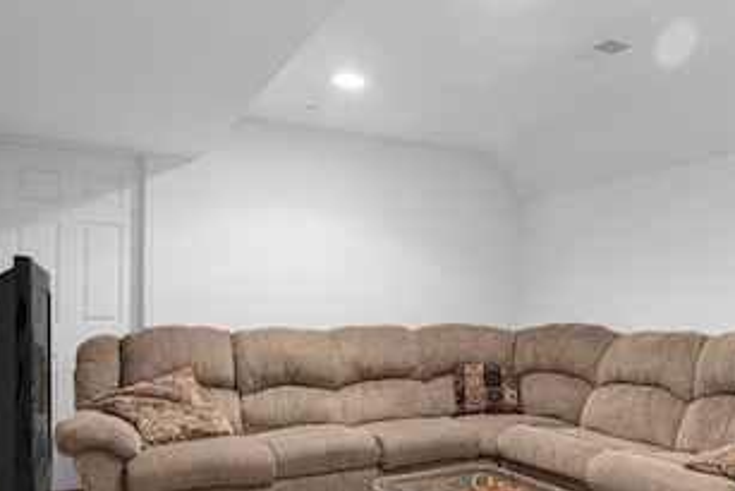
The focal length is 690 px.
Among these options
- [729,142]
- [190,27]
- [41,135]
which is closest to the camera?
[190,27]

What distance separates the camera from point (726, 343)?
356 centimetres

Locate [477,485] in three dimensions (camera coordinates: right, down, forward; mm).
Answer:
(492, 1052, 2919)

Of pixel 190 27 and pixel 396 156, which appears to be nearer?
pixel 190 27

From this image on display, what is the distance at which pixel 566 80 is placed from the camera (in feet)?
12.9

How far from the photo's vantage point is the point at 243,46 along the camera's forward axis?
2915 mm

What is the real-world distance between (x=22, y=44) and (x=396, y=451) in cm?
262

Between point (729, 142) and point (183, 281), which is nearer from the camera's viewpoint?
point (729, 142)

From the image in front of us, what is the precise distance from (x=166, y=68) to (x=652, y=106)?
108 inches

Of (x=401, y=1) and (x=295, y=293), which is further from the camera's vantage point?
(x=295, y=293)

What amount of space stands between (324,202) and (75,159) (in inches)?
62.1

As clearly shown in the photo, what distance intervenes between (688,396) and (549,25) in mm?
2205

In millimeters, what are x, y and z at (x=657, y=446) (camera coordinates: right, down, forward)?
(1679, 1165, 3686)

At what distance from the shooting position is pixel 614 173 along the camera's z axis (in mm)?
4839

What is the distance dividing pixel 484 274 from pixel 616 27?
117 inches

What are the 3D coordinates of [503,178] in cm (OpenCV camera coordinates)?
(121, -57, 592)

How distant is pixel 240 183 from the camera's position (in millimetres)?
5070

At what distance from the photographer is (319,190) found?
527cm

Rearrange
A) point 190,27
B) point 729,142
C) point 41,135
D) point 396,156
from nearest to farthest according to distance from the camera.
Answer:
point 190,27 < point 729,142 < point 41,135 < point 396,156

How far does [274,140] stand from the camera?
517 centimetres

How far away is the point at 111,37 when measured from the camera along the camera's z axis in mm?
2904

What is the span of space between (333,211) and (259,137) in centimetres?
72

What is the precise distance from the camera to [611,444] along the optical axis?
11.8 feet
